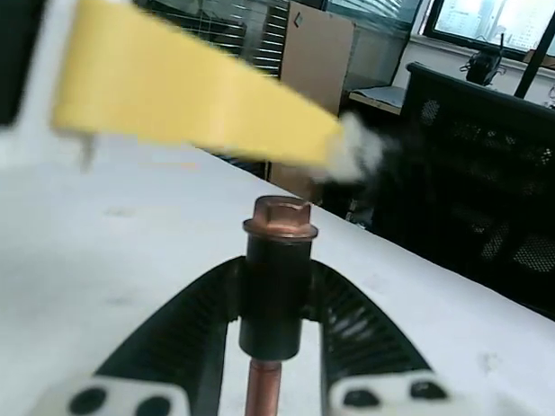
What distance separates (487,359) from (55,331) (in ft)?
1.025

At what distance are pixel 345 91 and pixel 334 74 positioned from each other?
9.10 inches

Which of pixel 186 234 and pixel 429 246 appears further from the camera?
pixel 429 246

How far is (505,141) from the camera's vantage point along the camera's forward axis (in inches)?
17.99

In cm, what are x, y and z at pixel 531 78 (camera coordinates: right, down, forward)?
(70.7, -36.1, 111.3)

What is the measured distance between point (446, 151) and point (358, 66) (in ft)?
3.420

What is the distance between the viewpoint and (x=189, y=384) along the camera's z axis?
0.261 ft

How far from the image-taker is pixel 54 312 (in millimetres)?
261

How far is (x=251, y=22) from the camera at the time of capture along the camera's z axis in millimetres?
1094

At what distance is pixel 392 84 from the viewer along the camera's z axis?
1800 mm

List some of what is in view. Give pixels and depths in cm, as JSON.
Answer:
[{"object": "black sleeve", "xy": [277, 296], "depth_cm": 11.3}, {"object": "copper bolt", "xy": [280, 217], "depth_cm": 12.0}]

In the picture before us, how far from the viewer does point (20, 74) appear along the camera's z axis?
0.250 feet

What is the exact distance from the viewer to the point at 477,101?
460 millimetres

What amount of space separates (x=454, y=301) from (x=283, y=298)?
12.73 inches

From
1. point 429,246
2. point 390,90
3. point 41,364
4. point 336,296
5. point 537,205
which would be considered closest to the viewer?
point 336,296

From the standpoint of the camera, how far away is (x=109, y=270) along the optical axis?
1.011 ft

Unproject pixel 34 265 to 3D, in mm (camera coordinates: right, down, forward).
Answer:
(-172, 41, 294)

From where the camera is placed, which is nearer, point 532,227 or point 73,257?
point 73,257
